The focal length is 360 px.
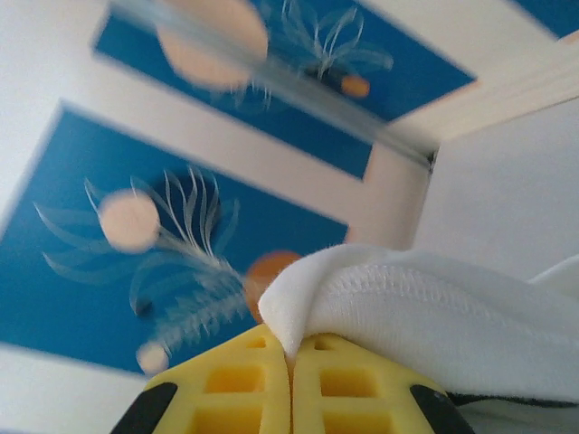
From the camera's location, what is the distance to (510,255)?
0.56m

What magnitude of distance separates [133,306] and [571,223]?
71.0 centimetres

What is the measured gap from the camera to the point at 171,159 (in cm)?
68.1

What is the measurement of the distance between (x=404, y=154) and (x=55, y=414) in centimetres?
87.2

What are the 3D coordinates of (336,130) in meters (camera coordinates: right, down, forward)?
(0.111, -0.198, 0.815)

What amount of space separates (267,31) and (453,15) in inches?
12.56

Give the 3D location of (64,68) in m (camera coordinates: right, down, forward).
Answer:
(-0.400, -0.267, 0.631)

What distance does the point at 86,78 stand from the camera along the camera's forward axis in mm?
641

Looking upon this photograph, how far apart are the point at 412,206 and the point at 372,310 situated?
32.95 inches

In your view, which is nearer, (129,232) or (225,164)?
(129,232)

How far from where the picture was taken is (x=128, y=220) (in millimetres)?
647

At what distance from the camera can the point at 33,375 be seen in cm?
57.8

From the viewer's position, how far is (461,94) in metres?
0.64

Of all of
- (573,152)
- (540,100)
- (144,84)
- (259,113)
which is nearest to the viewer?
(573,152)

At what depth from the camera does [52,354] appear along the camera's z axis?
589 mm

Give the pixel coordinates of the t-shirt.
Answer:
(434,307)

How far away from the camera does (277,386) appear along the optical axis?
6.3 centimetres

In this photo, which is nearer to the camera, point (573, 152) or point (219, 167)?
point (573, 152)
